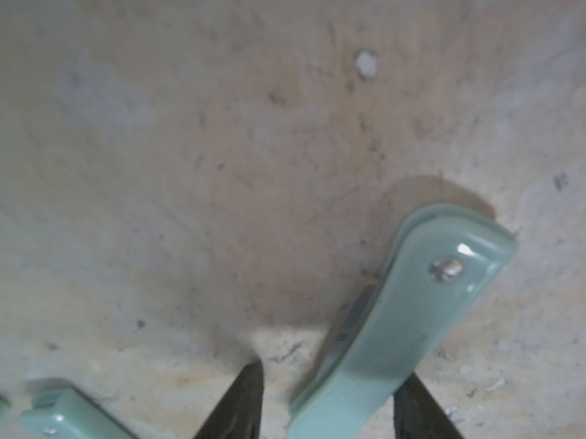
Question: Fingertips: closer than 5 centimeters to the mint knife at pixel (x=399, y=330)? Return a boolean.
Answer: true

